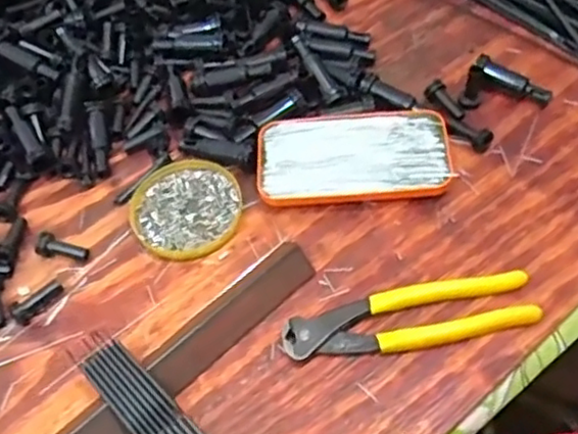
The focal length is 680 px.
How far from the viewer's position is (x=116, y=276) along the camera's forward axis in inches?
19.85

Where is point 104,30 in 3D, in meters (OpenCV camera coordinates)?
(-0.167, -0.170, 0.622)

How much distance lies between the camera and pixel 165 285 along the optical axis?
1.624ft

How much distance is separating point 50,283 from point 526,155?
373 millimetres

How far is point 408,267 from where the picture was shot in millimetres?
481

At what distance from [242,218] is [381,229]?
0.10 m

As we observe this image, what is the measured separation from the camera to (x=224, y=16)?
0.63 meters

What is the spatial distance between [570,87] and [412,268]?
8.79 inches

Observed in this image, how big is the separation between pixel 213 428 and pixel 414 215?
0.681ft

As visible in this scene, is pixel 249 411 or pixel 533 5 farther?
pixel 533 5

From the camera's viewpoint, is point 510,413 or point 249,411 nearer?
point 249,411

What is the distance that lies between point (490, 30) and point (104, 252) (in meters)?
0.39

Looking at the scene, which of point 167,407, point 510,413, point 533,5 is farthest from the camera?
point 510,413

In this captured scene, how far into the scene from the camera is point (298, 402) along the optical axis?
433mm

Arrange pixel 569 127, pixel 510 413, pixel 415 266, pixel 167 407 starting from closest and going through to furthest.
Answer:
pixel 167 407 → pixel 415 266 → pixel 569 127 → pixel 510 413

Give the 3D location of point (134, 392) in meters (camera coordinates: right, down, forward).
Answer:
(-0.095, 0.108, 0.425)

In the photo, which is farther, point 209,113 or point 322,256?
point 209,113

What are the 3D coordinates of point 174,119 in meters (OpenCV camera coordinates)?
(-0.097, -0.082, 0.576)

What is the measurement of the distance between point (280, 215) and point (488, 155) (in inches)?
6.64

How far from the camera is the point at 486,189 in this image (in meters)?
0.52

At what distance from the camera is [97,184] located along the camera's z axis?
0.55 meters

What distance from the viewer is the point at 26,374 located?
46.7 cm

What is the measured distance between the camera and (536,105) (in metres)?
0.55
